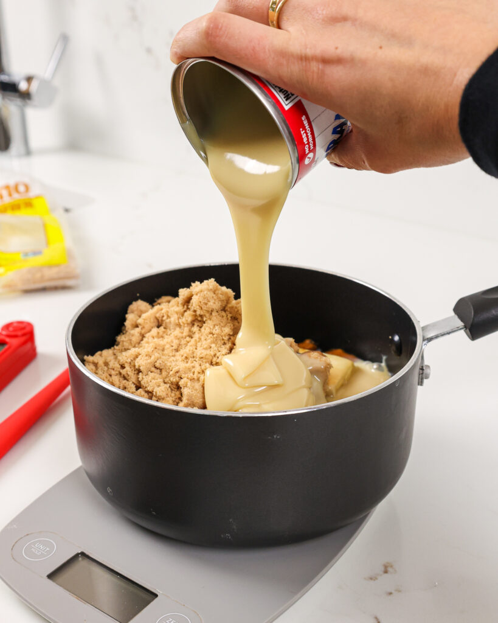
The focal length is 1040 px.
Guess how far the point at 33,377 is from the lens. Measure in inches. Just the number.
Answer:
26.7
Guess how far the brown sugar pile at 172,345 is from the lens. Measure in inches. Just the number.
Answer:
23.2
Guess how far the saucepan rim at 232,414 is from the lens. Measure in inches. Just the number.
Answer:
18.4
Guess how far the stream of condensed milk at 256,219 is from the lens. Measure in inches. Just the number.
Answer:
21.9
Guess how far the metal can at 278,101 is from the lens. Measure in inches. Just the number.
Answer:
19.4
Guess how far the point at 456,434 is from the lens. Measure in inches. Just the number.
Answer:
24.4
